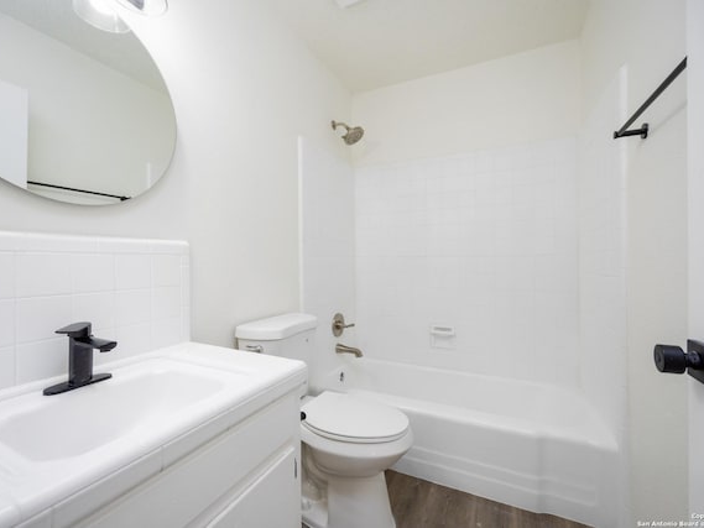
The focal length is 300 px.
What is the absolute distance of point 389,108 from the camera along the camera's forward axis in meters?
2.31

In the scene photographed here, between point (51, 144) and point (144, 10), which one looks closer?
point (51, 144)

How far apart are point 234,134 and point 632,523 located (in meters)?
2.23

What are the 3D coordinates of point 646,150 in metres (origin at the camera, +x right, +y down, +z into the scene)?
(1.05, -0.41, 1.10)

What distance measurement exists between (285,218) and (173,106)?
71cm

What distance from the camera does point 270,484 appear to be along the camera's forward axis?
2.40 ft

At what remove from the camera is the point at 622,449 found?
1.23 m

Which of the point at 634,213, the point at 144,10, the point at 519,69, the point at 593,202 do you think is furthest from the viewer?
the point at 519,69

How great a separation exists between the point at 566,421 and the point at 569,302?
66 centimetres

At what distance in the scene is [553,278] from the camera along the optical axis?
6.11 feet

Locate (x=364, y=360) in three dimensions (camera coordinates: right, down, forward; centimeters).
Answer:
(9, 73, 231)

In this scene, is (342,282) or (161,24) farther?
(342,282)

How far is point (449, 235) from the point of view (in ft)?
6.98

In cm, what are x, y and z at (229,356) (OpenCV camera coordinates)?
(-37, 28, 91)

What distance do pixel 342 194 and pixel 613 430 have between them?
194 cm

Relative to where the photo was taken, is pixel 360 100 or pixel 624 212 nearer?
pixel 624 212

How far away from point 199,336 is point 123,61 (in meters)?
0.96

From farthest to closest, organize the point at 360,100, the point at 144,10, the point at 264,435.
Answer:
the point at 360,100
the point at 144,10
the point at 264,435

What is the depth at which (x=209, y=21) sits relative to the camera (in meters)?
1.23

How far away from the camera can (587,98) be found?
171 cm

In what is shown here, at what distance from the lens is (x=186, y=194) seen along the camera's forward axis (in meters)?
1.13

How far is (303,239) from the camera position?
178 cm

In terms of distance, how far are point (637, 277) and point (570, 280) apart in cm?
69
